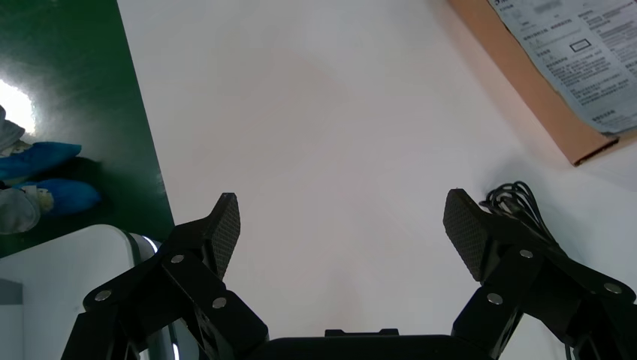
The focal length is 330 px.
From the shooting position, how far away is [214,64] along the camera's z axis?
37.7cm

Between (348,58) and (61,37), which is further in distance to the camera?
(61,37)

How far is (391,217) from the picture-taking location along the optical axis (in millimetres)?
308

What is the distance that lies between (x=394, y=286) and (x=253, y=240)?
13.7 cm

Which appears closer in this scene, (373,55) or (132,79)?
(373,55)

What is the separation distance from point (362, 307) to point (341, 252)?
0.051 metres

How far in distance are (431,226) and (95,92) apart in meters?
1.450

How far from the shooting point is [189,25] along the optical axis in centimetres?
39.4

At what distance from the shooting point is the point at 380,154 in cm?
32.6

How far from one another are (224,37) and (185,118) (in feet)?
0.363

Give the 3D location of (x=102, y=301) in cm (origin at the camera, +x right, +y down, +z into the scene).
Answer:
(-5.7, 3.1, 8.5)

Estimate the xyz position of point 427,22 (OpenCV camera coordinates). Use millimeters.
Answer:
(120, -181, 366)

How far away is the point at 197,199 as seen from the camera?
1.088 ft

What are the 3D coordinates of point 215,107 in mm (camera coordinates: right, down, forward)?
(-116, -84, 361)

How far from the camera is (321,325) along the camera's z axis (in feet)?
0.933

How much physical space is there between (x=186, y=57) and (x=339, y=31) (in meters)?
0.181

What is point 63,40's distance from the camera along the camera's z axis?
4.540 feet

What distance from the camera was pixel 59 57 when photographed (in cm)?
135.4

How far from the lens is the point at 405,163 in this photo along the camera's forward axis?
0.320 meters

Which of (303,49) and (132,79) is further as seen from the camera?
(132,79)

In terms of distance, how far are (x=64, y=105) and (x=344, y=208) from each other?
1.442 meters
